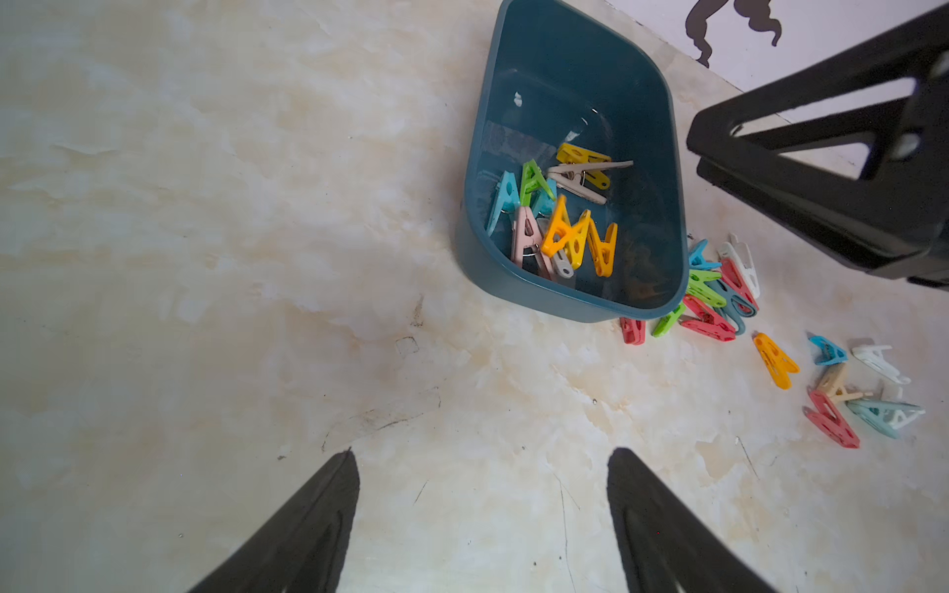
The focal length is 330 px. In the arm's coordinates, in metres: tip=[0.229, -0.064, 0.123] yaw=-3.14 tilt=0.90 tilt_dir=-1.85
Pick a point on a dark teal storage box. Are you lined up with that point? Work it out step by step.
Dark teal storage box: pixel (575, 87)
Where the gripper would land if lowered straight down: (414, 453)
Gap right in the picture ~ 0.133 m
Gap up in the picture ~ 0.303 m
Picture right, in the arm's axes = (cos(yaw), sin(yaw)) = (cos(-3.14), sin(-3.14)) = (-1.000, -0.002)
Picture up, in the arm's axes = (-sin(yaw), cos(yaw)) = (0.002, -1.000)
Move = gap right * picture right + gap up * picture up = 0.133 * (-1.000, -0.002) + 0.303 * (0.002, -1.000) = (-0.132, -0.303) m
New position = tip + move = (0.229, -0.064) + (-0.132, -0.303) = (0.097, -0.367) m
Length of the move = sqrt((-0.132)**2 + (-0.303)**2) = 0.331 m
Lined up (within 0.02 m)? 0.331 >= 0.02, so no
